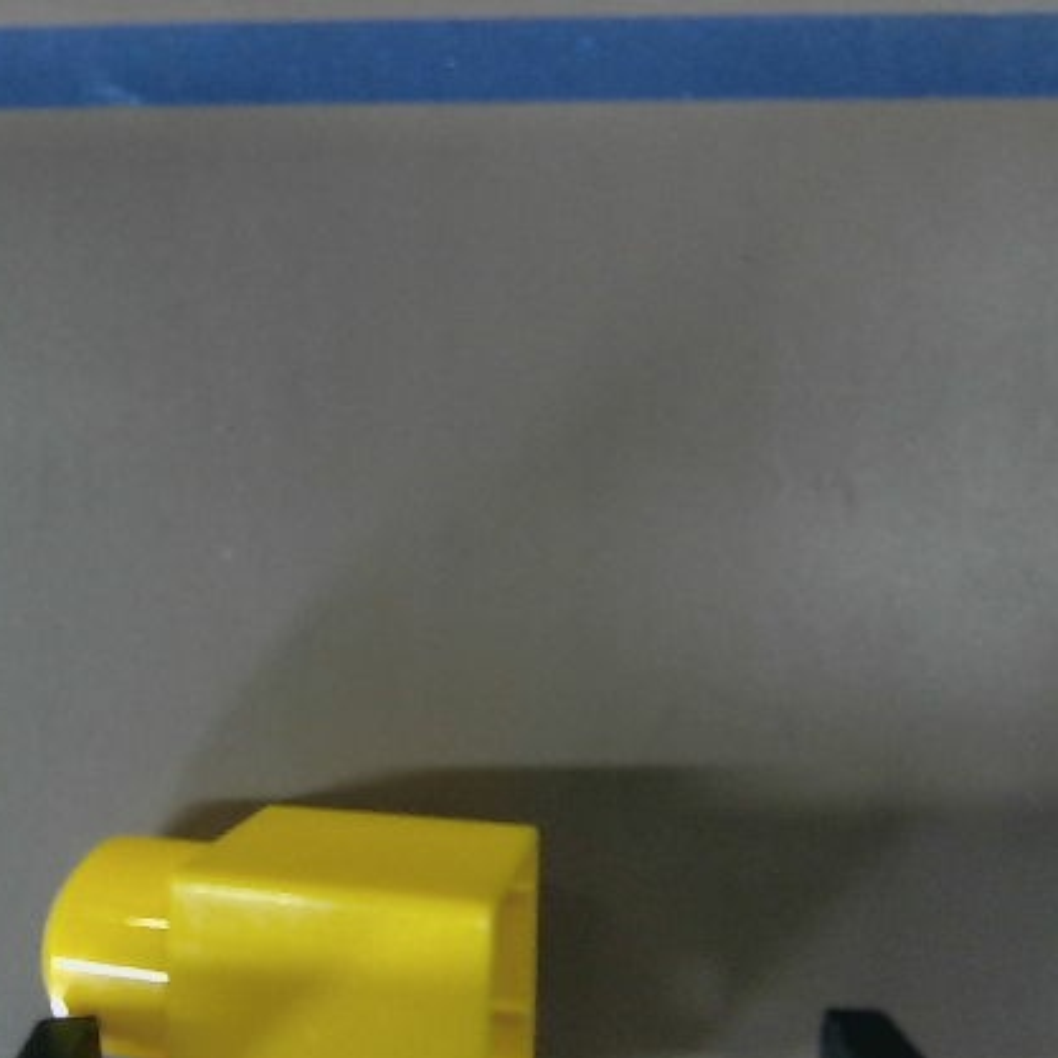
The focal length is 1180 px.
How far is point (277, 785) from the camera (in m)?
0.166
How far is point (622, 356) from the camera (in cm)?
15.5
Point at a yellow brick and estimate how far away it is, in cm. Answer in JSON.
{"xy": [323, 1018], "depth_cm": 13.1}
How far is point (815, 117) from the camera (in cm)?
15.0
